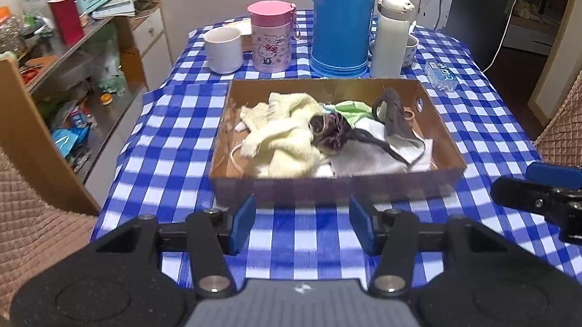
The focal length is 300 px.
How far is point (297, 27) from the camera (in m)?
0.823
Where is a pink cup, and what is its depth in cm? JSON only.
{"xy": [271, 18], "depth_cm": 55.8}
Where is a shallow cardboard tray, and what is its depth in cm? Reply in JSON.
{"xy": [441, 179], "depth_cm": 37.0}
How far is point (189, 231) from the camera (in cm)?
8.5
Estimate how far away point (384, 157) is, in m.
0.403
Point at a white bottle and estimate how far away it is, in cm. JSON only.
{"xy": [396, 9], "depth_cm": 51.3}
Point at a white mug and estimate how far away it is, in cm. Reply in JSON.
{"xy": [222, 41], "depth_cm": 57.5}
